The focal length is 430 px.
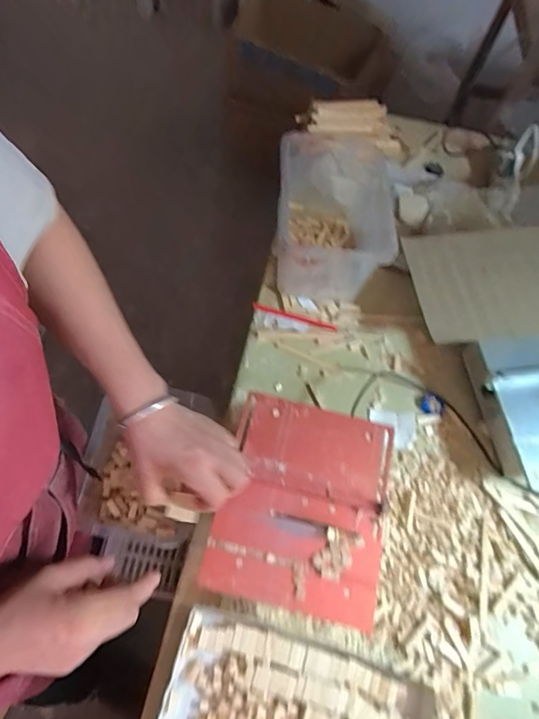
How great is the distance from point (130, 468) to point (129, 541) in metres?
0.130

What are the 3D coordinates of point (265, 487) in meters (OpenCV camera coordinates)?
(-0.005, 0.155, 0.509)

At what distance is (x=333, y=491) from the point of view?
50.8 centimetres

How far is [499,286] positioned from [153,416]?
0.600 m

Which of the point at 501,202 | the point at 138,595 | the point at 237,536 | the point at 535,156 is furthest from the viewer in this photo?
the point at 535,156

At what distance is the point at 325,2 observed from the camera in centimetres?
146.1

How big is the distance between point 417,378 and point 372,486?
10.88 inches

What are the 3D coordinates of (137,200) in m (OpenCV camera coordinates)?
(-0.535, -0.637, 1.745)

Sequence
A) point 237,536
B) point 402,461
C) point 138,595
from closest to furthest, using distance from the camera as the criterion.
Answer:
point 138,595, point 237,536, point 402,461

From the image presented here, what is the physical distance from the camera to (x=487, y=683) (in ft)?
1.760

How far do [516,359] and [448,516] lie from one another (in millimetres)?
260

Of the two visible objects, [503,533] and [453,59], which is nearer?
[503,533]

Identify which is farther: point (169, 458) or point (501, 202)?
point (501, 202)

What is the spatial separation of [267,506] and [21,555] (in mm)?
261

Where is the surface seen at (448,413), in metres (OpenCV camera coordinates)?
(0.289, 0.090, 0.707)

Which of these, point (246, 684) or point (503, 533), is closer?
point (246, 684)

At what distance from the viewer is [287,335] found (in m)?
0.754

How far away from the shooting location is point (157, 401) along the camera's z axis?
0.430 metres

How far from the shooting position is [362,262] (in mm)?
680

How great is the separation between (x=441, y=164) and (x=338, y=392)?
0.568m

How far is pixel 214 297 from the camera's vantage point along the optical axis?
168.2cm

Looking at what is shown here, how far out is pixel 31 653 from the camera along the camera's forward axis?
31.2 cm

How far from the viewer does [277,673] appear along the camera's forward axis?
1.611 feet
